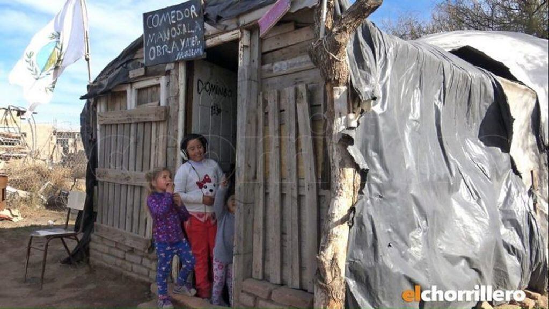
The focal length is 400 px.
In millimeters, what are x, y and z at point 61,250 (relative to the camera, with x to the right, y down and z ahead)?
(-3882, 1755, 7258)

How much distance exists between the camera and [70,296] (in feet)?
16.6

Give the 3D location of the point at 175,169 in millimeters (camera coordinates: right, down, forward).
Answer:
(-1211, 177, 4848)

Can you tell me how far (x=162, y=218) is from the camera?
404 centimetres

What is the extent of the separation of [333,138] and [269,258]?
4.93 feet

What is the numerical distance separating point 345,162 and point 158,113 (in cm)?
305

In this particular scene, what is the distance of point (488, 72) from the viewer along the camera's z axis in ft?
14.3

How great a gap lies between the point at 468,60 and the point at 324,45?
3.48m

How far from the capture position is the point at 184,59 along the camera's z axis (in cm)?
473

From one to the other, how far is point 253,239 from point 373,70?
1987 millimetres

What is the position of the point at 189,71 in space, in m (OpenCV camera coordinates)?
(-1.07, -1.03, 4.96)

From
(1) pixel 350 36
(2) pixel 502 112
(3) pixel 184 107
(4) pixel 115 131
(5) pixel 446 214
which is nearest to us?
(1) pixel 350 36

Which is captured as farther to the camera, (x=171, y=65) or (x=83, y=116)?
(x=83, y=116)

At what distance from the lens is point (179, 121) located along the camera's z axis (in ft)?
16.0

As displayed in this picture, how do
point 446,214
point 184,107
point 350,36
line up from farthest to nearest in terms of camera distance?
point 184,107
point 446,214
point 350,36

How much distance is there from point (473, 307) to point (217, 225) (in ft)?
8.51

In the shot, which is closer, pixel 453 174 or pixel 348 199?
pixel 348 199

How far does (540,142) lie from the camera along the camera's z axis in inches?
181

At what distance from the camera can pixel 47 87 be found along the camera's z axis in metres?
6.50

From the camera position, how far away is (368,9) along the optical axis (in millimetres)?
2455

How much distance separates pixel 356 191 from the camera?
2.83m

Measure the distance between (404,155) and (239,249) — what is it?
1779mm

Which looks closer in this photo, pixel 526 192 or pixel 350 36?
pixel 350 36
